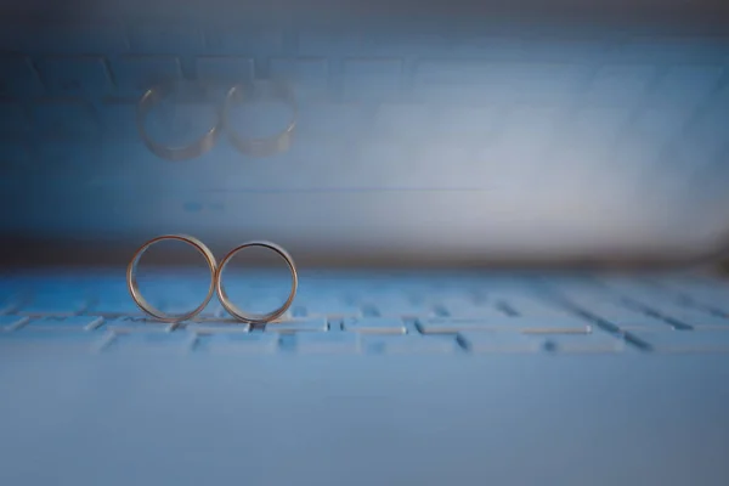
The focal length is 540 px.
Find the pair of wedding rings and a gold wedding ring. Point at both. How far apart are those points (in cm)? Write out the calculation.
Pair of wedding rings: pixel (213, 282), depth ≈ 12.7 cm
Gold wedding ring: pixel (139, 294), depth ≈ 13.1 cm
Difference in the image plane ≈ 1.9 cm
Depth difference = 13.1 - 12.7 = 0.4 cm
Distance = √(difference in the image plane² + depth difference²) = √(1.9² + 0.4²) = 1.9 cm
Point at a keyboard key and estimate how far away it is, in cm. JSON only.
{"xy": [507, 326], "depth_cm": 12.8}
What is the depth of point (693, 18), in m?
0.145
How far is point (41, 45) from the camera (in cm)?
15.0
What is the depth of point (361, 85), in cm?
16.0
